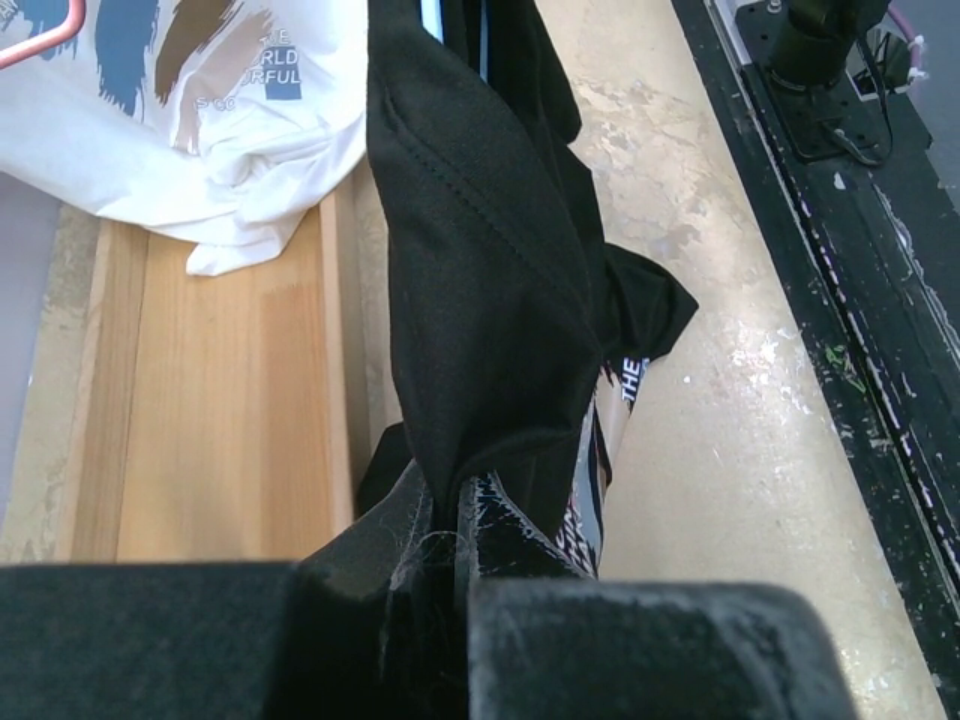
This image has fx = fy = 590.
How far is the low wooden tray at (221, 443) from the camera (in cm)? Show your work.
True size ≈ 24.2 cm
Edges: (81, 375), (363, 369)
Size in pixels = √((363 - 81)² + (375 - 369)²) = 282 px
Distance from the camera = focal length × true size / size in pixels = 590 × 24.2 / 282 = 50.6 cm
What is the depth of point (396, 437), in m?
0.47
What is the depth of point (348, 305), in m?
0.50
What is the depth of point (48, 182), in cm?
49.5
